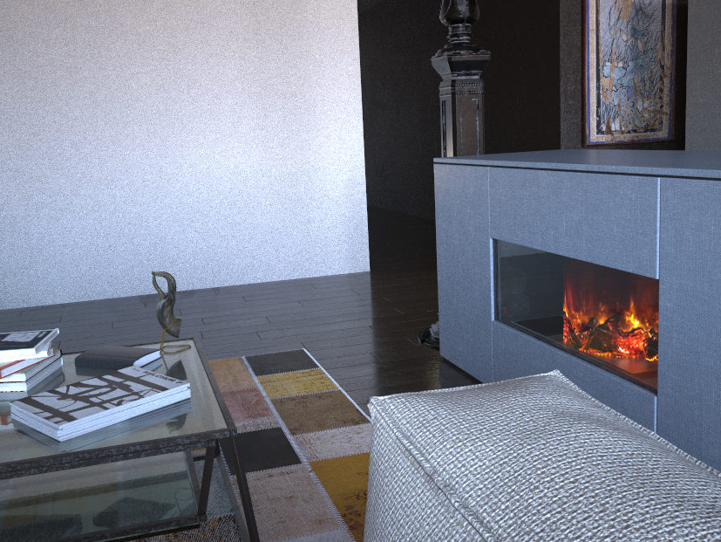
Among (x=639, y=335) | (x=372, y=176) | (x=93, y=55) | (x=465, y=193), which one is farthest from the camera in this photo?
(x=372, y=176)

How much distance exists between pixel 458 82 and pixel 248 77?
204 cm

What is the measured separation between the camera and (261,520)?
6.41ft

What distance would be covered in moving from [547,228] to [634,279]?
0.40 meters

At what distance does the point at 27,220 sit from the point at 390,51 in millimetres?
5281

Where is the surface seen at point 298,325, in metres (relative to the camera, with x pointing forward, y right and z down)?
(3.97, -0.32, 0.28)

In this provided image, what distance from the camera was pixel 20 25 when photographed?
449 centimetres

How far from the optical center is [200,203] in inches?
196

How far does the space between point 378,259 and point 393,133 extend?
3507 mm

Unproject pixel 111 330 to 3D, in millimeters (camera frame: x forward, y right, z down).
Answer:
(4046, -1315, 313)

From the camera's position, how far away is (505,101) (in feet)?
21.0

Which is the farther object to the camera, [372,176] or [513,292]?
[372,176]

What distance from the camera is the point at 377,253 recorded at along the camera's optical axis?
6.14 metres

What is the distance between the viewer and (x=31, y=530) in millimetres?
1569

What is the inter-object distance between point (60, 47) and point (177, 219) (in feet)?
4.06

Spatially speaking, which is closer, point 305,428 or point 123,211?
point 305,428

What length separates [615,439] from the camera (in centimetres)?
76

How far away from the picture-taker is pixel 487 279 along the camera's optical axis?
2.77 meters

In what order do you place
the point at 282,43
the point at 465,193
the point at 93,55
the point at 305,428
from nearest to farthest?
the point at 305,428 < the point at 465,193 < the point at 93,55 < the point at 282,43

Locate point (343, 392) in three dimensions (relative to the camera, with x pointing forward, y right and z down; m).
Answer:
(2.89, -0.07, 0.45)

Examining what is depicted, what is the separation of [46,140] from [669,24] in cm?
445

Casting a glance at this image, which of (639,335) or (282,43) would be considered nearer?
(639,335)

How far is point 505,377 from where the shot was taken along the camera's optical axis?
8.93ft
